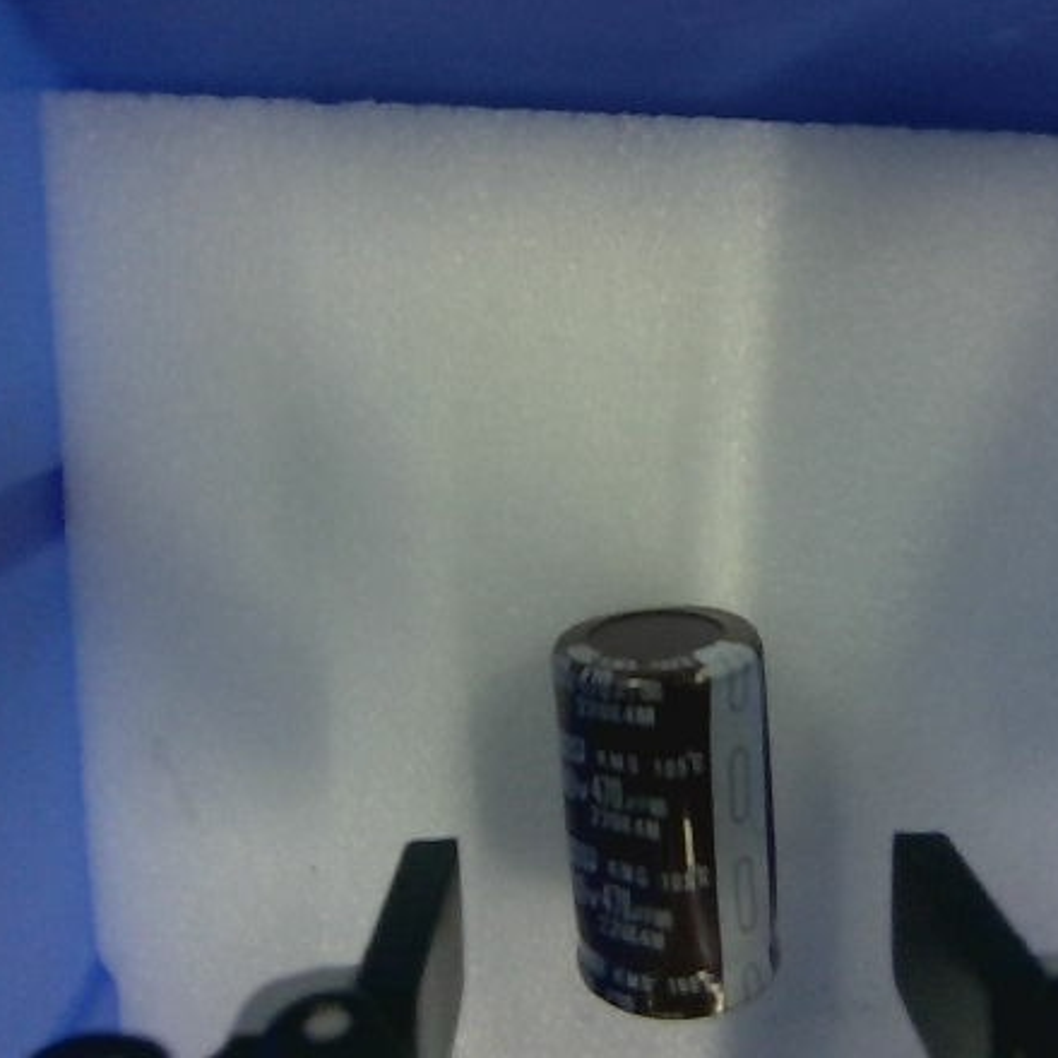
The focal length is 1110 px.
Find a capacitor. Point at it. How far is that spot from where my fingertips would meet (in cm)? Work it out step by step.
Where the fingertips would meet: at (674, 891), depth: about 16.0 cm
Capacitor: at (662, 686), depth: about 15.5 cm
Forward = object depth - fingertip depth = 15.5 - 16.0 = -0.5 cm
Right of the fingertips: about -0.2 cm
Down from the fingertips: about -3.0 cm
Distance = sqrt(forward^2 + right^2 + down^2) = sqrt((-0.5)^2 + (-0.2)^2 + (-3.0)^2) = 3.0 cm
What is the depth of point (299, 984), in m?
0.192
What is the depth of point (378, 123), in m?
0.170
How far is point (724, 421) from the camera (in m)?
0.183
